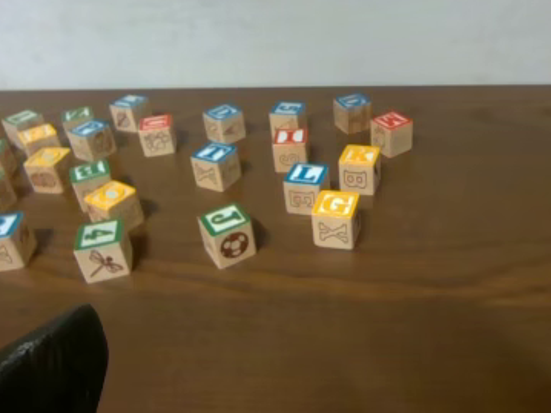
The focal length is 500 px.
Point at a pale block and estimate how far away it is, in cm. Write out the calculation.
Location: (223, 223)
Opposite edges: (218, 209), (238, 262)
Size in the image = sqrt((238 - 218)^2 + (262 - 209)^2) = 57 px
Actual size: about 4.0 cm
Distance from the camera = focal length * actual size / size in the image = 500 * 4.0 / 57 = 35.1 cm
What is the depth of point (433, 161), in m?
0.461
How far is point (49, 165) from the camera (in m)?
0.430
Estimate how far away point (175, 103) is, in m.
0.599
